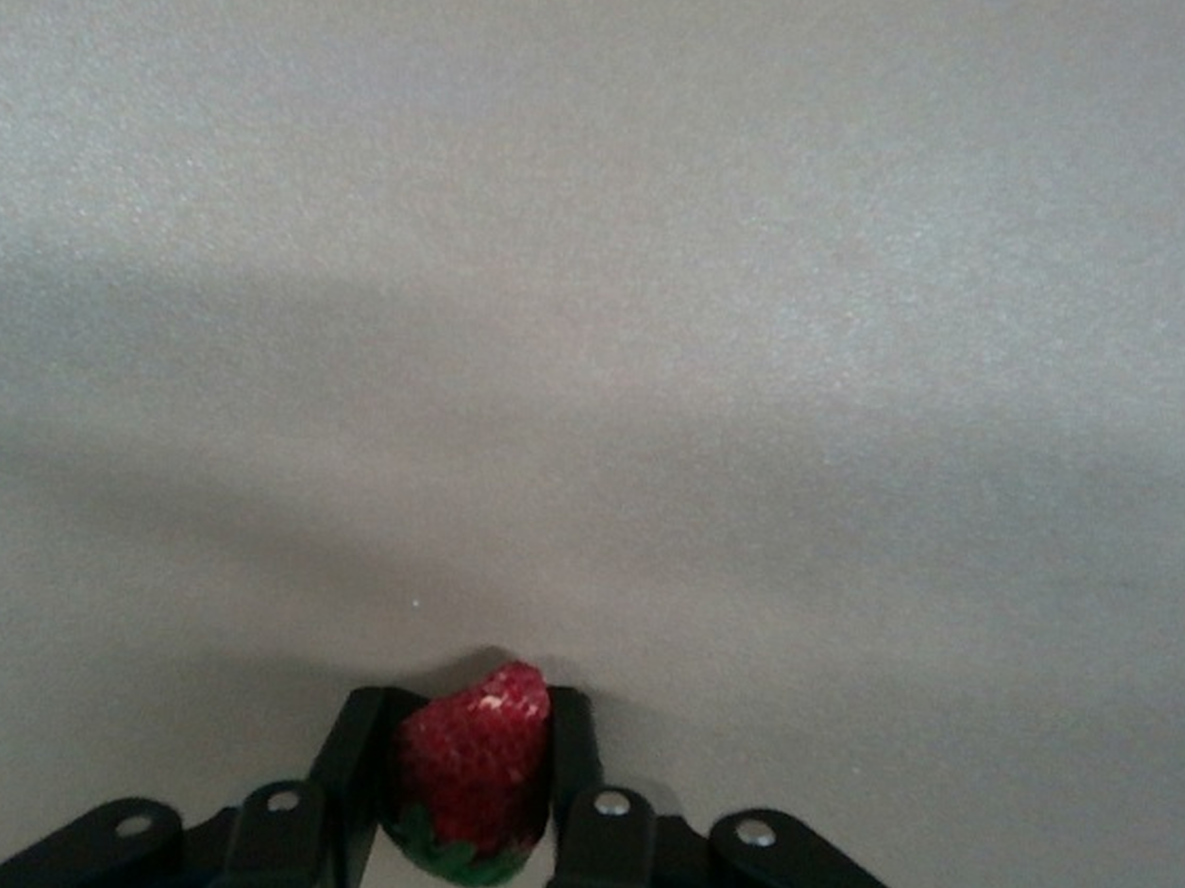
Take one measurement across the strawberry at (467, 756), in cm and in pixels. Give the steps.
True span ≈ 3.3 cm
Opposite edges: (465, 884), (469, 688)
Span in pixels = √((469 − 465)² + (884 − 688)²) = 196 px
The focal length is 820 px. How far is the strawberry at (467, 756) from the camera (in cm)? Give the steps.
Distance from the camera = focal length × true span ÷ span in pixels = 820 × 3.3 ÷ 196 = 13.8 cm
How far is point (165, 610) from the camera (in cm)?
15.1
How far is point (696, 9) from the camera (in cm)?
13.5
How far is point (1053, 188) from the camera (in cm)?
14.1
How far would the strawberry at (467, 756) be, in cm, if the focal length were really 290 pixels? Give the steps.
Distance from the camera = focal length × true span ÷ span in pixels = 290 × 3.3 ÷ 196 = 4.9 cm
